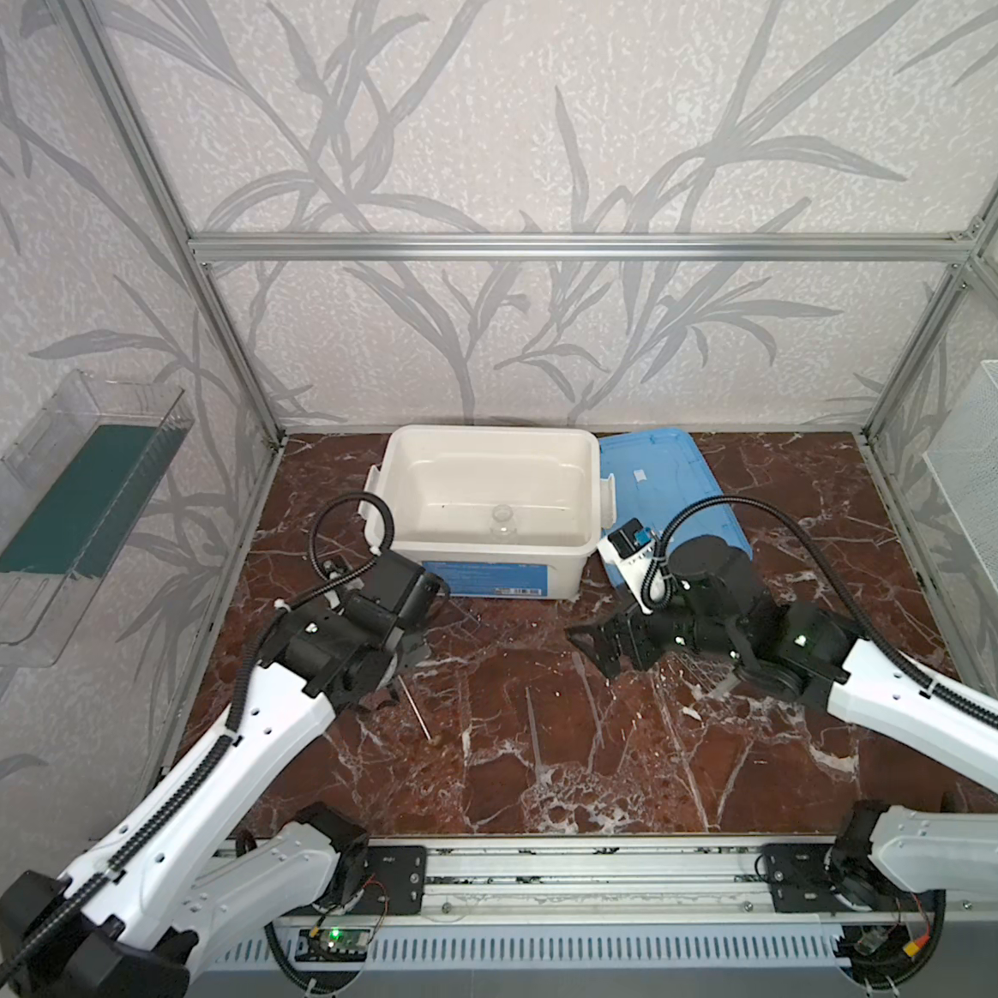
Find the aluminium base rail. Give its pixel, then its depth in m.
(713, 883), 0.786 m
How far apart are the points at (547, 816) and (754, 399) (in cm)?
83.4
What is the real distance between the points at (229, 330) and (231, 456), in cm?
22.7
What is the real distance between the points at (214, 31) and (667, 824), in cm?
112.7
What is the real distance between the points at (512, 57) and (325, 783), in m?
0.96
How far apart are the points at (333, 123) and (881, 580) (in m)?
1.07
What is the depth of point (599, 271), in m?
1.03
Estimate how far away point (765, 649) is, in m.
0.54
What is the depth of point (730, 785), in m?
0.82
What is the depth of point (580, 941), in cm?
71.7
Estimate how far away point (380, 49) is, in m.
0.79
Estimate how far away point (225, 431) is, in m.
1.12
